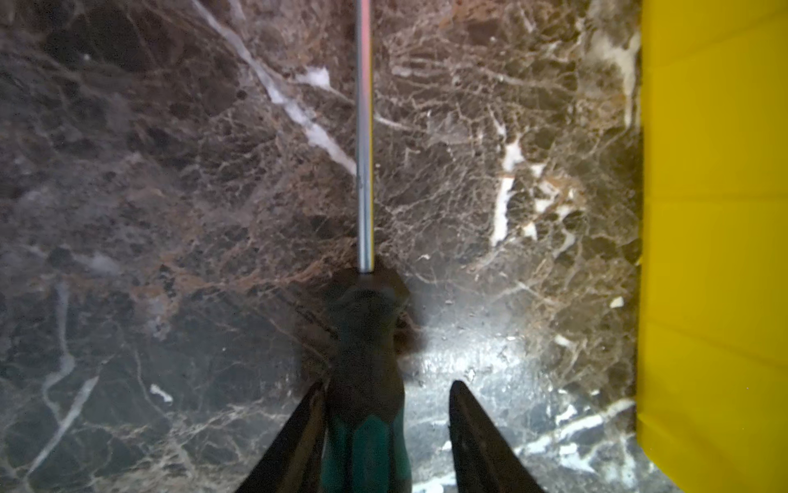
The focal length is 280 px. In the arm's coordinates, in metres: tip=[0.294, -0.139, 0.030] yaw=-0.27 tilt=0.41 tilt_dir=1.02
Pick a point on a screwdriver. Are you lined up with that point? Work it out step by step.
Screwdriver: pixel (362, 383)
Spot straight below the gripper: (390, 397)
Gap right in the image ≈ -0.010 m
Gap up in the image ≈ 0.008 m
Image right, in the arm's axes = (cos(yaw), sin(yaw)) = (cos(-0.27), sin(-0.27)) = (0.964, -0.267)
Image up, in the arm's axes = (-sin(yaw), cos(yaw)) = (0.267, 0.964)
Move = gap right × image right + gap up × image up = -0.010 × (0.964, -0.267) + 0.008 × (0.267, 0.964) = (-0.008, 0.010) m
Target = tip + move = (0.294, -0.139) + (-0.008, 0.010) = (0.286, -0.129) m
Length of the move = √((-0.008)² + 0.010²) = 0.013 m
Lined up (within 0.02 m)? 0.013 < 0.02, so yes
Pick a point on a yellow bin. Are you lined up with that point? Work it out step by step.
Yellow bin: pixel (715, 213)
Spot straight below the gripper: (390, 397)
Gap right in the image ≈ 0.106 m
Gap up in the image ≈ 0.058 m
Image right, in the arm's axes = (cos(yaw), sin(yaw)) = (cos(-0.27), sin(-0.27)) = (0.964, -0.267)
Image up, in the arm's axes = (-sin(yaw), cos(yaw)) = (0.267, 0.964)
Move = gap right × image right + gap up × image up = 0.106 × (0.964, -0.267) + 0.058 × (0.267, 0.964) = (0.118, 0.028) m
Target = tip + move = (0.294, -0.139) + (0.118, 0.028) = (0.412, -0.111) m
Length of the move = √(0.118² + 0.028²) = 0.121 m
Lined up (within 0.02 m)? 0.121 ≥ 0.02, so no
